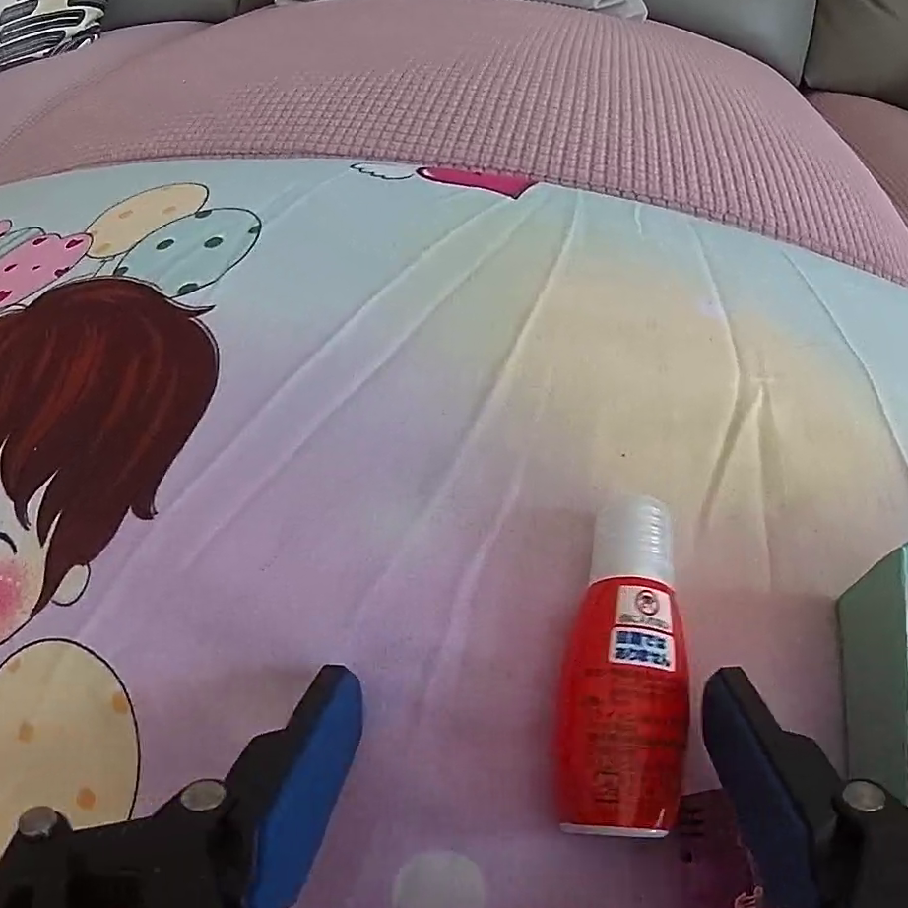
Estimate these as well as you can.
Input: Which vertical edge of the frame is the closest one to the white cap located at (x=633, y=543), right or left?
Options: right | left
Output: right
Input: If the image were rotated 180 degrees, which side would the teal-rimmed box located at (x=875, y=603) be on, right or left?
Options: left | right
Output: left
